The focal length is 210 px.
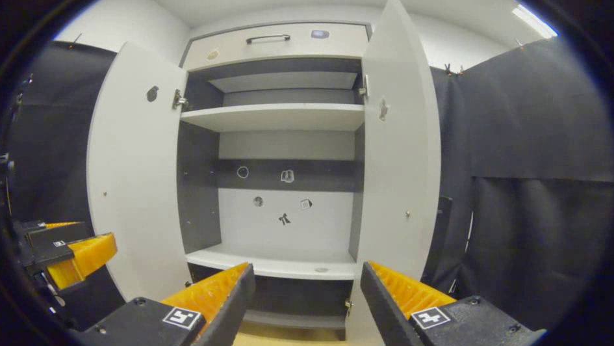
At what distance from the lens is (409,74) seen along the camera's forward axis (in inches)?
7.01

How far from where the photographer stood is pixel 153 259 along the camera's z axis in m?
0.36

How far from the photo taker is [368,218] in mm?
375

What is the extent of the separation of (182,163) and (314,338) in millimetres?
859

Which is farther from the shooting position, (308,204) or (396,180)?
(308,204)

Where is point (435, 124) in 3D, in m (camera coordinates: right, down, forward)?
(0.109, -0.049, 0.149)

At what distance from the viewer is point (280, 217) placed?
2.563 ft

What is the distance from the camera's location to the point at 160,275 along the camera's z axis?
0.38 meters

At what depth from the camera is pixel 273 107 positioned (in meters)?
0.44

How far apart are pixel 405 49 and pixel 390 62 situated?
0.195 feet

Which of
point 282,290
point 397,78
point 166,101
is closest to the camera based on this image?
point 397,78

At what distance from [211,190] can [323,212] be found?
43.8 cm

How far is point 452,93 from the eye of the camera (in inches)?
36.40

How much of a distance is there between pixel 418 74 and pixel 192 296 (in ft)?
0.85

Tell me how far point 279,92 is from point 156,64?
0.48 m

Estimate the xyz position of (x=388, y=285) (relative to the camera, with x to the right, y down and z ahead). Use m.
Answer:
(0.054, 0.081, 0.109)

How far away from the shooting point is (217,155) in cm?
76.6

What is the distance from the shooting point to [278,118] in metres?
0.53

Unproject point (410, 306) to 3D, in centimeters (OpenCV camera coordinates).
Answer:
(5.6, 7.9, 7.8)

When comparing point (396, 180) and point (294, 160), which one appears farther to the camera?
point (294, 160)

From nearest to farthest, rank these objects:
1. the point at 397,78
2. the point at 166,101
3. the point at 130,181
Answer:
1. the point at 397,78
2. the point at 130,181
3. the point at 166,101

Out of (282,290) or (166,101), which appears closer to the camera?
(166,101)
